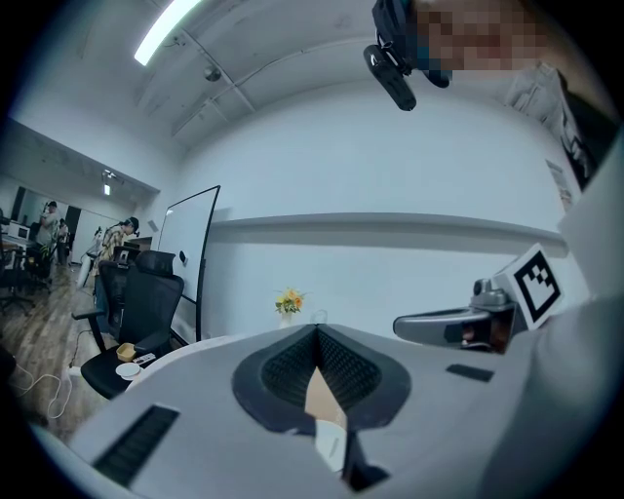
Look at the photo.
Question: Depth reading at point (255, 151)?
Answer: 1167 mm

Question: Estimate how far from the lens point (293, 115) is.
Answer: 1104 mm

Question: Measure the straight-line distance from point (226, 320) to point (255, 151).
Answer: 1559 mm

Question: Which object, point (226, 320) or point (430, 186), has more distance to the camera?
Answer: point (226, 320)

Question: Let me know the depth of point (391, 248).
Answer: 786 mm

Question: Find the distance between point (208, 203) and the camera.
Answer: 988 mm

